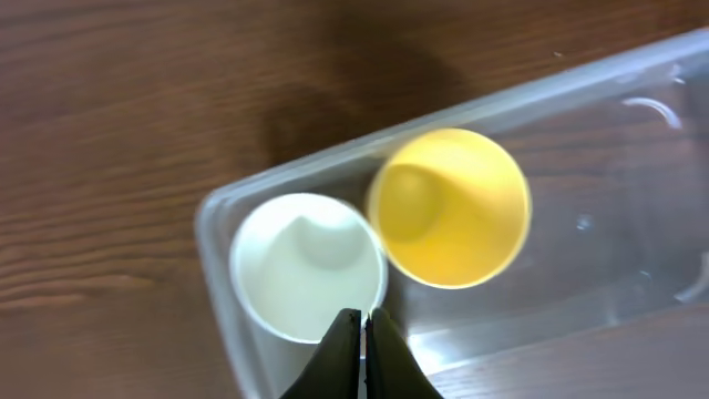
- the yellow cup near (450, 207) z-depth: 239 millimeters
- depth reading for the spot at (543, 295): 260 millimeters
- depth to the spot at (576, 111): 247 millimeters
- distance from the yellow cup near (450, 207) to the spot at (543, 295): 100 millimeters
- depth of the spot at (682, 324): 256 millimeters
